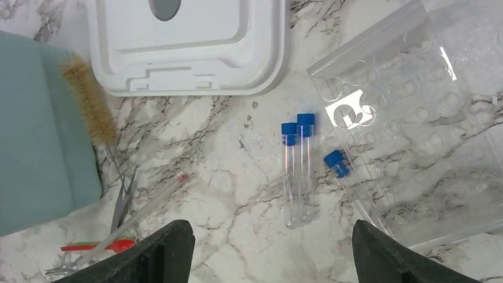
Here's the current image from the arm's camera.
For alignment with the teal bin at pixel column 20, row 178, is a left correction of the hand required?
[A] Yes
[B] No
A

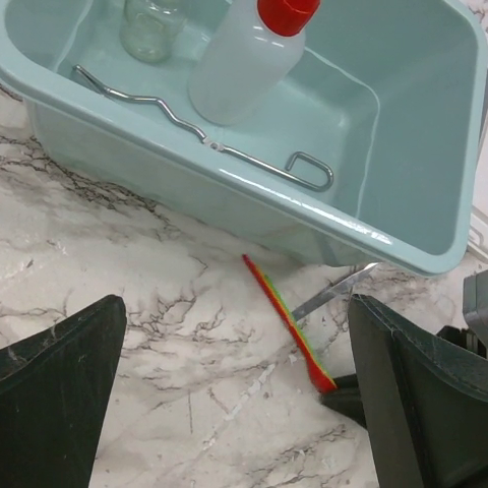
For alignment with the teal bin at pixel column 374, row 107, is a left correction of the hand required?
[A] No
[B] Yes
A

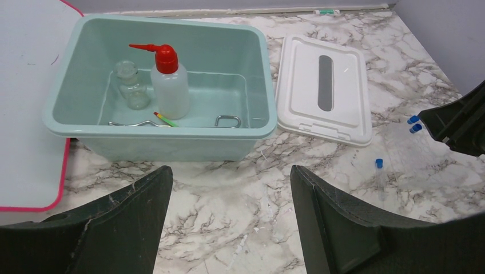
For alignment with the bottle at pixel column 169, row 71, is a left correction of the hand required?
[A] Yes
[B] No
A

